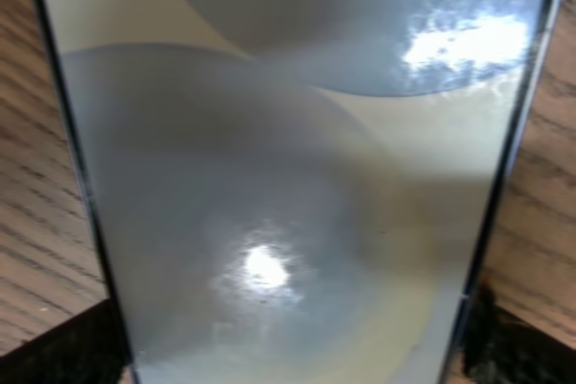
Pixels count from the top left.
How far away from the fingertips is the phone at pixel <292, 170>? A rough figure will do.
4 cm

